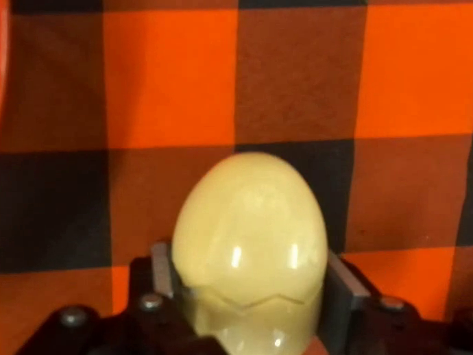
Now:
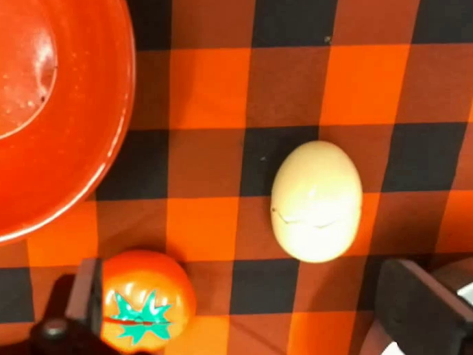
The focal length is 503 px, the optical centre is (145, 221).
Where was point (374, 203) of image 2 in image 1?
[446, 264]
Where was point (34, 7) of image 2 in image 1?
out of view
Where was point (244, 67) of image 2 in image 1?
[228, 42]
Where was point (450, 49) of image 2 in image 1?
out of view
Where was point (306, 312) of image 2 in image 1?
out of view
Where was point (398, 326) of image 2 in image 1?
on the gripper
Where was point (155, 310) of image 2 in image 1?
out of view
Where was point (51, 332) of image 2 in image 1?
on the gripper
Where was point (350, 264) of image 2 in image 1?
out of view
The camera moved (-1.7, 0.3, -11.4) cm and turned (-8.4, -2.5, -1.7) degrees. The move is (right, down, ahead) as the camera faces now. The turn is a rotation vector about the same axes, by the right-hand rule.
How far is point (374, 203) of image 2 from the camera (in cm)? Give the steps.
Same point in image 1: (446, 264)
Lens distortion: small
With the camera's turn undone = (446, 264) rotated by (8.4, 2.5, 1.7) degrees = (475, 200)
Shift in x = 475 - 374 = 101 px
Pixels from centre = 475 - 145 = 330 px
Depth = (focal length × move right - pixels from centre × move ahead) / shift = (503 × (-1.7) - 330 × (-11.4)) / 101 = (-855.1 - (-3762)) / 101 = 2906.9 / 101 = 28.8 cm
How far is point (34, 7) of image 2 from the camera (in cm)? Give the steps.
Same point in image 1: out of view, so can't triangulate
Estimated depth ≈ 24.3 cm
